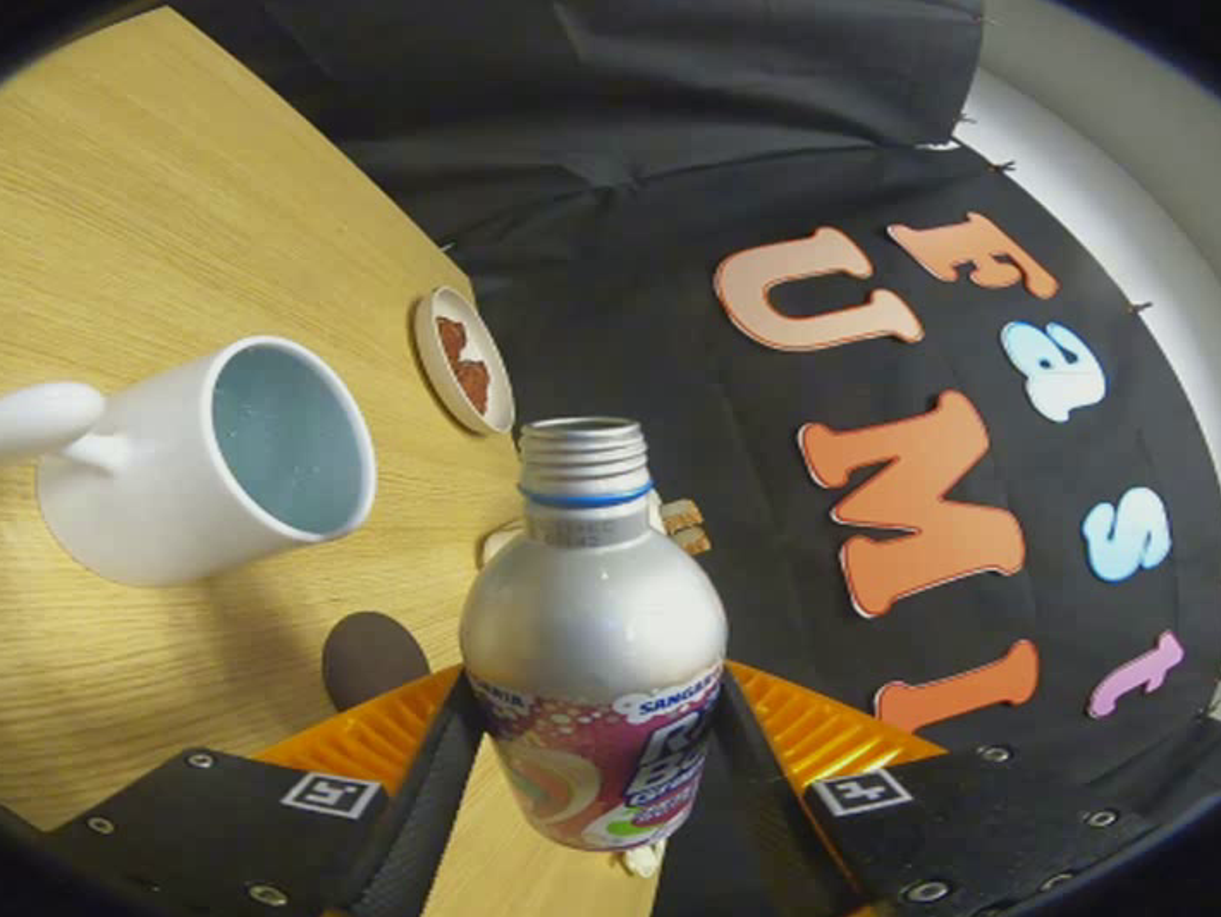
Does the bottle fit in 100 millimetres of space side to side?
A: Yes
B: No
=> A
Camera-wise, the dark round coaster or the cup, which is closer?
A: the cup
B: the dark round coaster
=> A
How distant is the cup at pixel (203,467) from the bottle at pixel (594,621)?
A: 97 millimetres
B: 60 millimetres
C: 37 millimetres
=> A
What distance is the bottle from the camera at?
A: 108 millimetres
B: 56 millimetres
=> A
